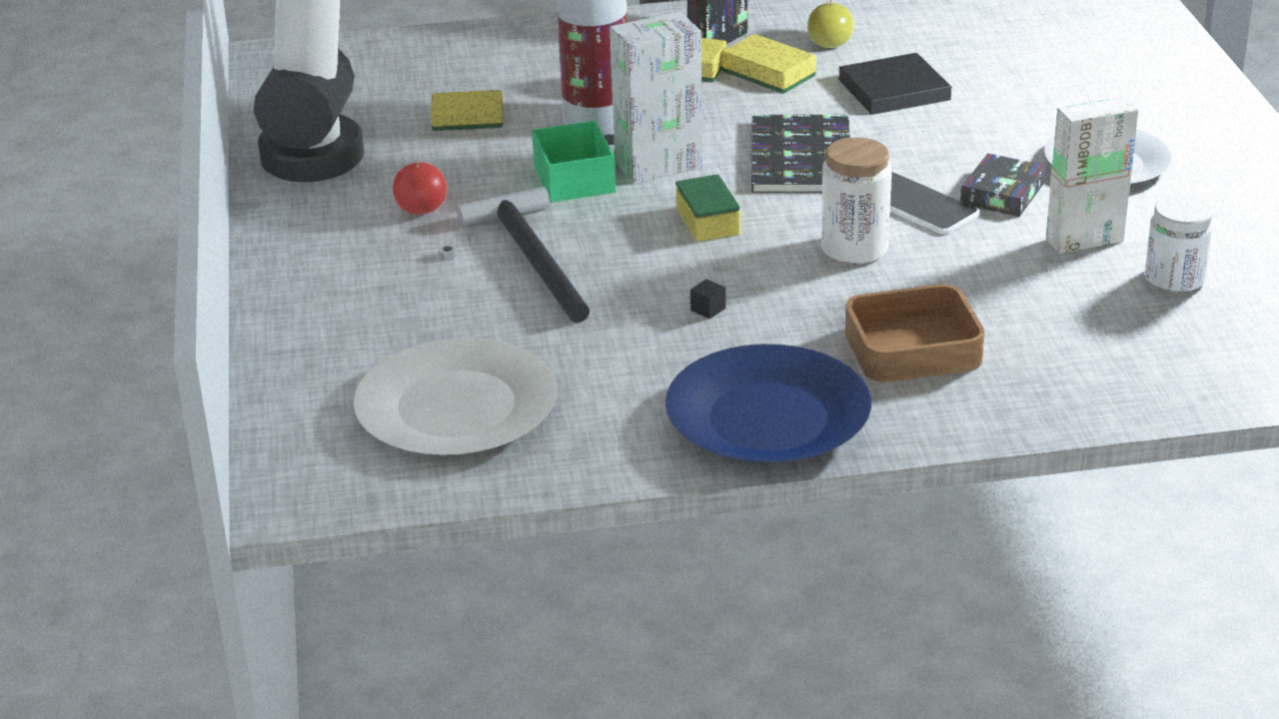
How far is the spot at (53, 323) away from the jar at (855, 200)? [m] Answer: ~1.86m
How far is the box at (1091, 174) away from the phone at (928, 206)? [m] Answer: ~0.22m
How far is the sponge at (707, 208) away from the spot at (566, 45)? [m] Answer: ~0.34m
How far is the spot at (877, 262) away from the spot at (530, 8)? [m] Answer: ~2.47m
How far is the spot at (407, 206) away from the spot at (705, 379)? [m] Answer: ~0.51m
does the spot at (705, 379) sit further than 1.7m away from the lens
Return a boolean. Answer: true
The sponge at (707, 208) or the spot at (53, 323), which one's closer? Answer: The closer one is the sponge at (707, 208).
